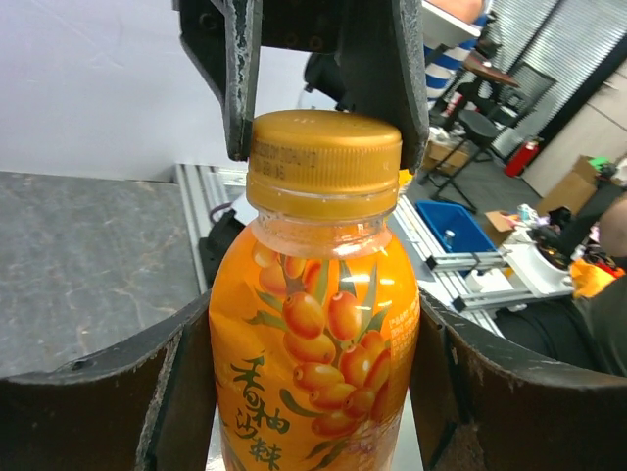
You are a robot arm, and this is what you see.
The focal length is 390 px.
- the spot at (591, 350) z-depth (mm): 886
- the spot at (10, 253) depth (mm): 515
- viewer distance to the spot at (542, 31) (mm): 3483
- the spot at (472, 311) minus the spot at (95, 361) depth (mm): 731
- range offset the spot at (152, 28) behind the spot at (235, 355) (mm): 505
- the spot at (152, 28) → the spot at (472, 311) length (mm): 783
